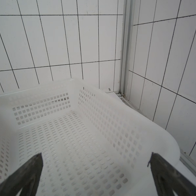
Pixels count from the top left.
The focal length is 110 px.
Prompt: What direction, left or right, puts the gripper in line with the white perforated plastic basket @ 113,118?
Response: right

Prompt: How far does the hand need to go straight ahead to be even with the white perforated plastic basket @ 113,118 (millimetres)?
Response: 143

